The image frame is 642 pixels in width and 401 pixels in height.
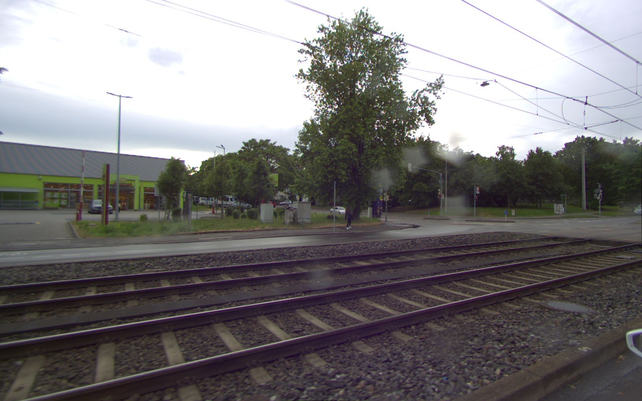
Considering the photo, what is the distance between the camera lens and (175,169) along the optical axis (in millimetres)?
23401

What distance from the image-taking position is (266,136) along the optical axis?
6898cm

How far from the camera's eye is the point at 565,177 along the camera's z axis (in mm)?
63173

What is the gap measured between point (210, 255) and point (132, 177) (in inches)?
1715

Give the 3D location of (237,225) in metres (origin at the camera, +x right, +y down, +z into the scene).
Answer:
(-5.15, 1.29, 19.78)

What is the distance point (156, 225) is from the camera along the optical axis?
18250 mm

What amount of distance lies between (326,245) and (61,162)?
46074 mm

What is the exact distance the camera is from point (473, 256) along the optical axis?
1024cm

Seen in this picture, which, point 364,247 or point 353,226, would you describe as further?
point 353,226

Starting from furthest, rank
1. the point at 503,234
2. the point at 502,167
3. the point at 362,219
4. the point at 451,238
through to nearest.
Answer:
the point at 502,167, the point at 362,219, the point at 503,234, the point at 451,238

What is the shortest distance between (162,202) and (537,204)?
55.6 meters

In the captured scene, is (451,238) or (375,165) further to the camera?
(375,165)

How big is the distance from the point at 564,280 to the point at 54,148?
52.9 metres

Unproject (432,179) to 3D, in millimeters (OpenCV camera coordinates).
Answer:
(19953, -4049, 60514)

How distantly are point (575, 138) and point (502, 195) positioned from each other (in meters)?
20.6

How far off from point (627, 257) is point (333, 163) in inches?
657

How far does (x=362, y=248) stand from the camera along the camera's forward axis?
11275 millimetres

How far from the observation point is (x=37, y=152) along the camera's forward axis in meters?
40.6

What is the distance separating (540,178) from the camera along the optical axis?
51.4 meters

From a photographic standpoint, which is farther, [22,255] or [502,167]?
[502,167]

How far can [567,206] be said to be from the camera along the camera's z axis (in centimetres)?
5416

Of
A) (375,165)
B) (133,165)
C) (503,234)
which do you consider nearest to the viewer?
(503,234)

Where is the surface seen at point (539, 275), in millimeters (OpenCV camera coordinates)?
(5161, 1672, 7872)
